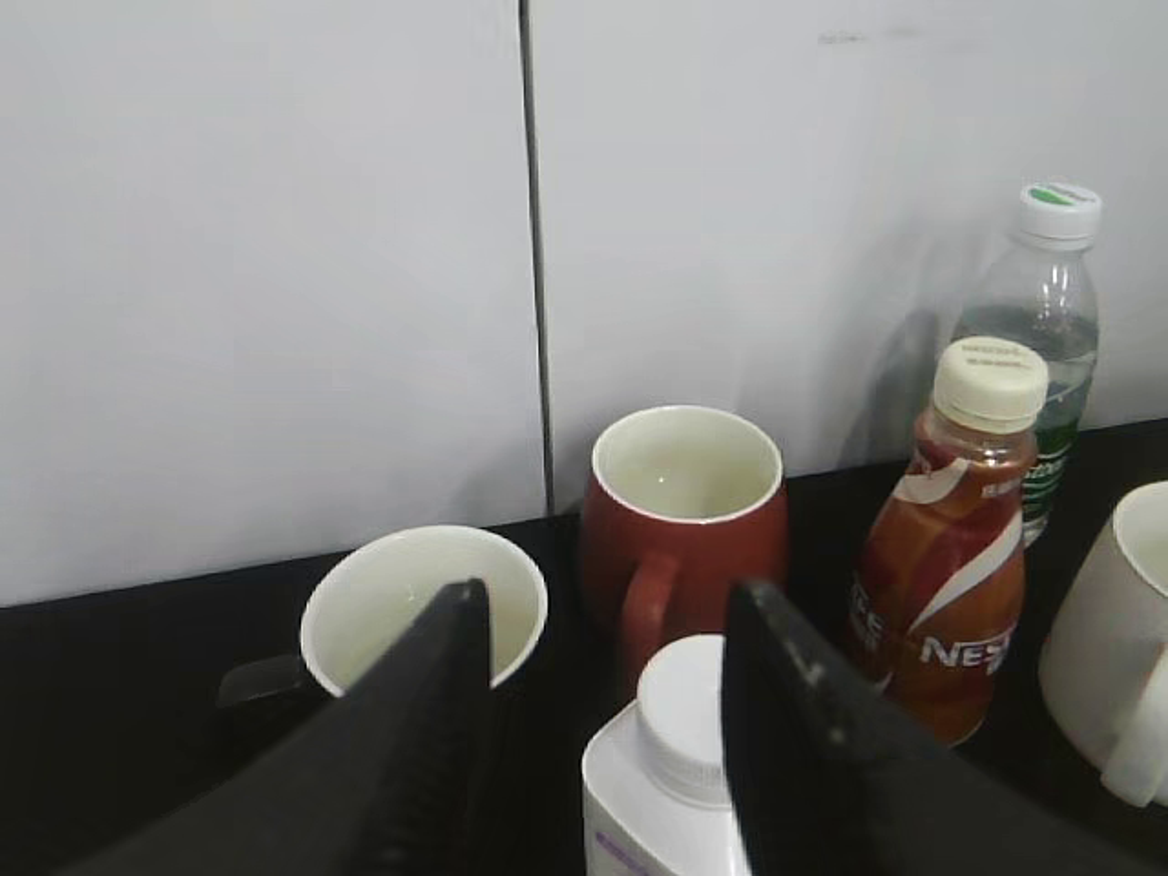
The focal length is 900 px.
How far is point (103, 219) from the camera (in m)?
0.336
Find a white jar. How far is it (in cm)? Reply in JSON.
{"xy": [659, 816], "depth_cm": 22.1}
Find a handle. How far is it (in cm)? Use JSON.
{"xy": [650, 588], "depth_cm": 32.4}
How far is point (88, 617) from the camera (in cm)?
39.2
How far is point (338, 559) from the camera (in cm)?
42.2
